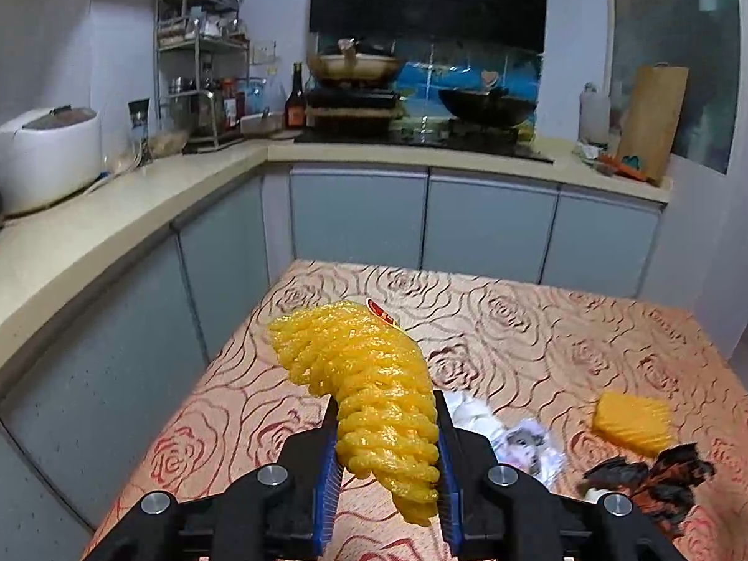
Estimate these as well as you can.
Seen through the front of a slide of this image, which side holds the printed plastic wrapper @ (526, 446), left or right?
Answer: right
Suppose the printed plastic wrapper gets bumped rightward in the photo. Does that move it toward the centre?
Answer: no
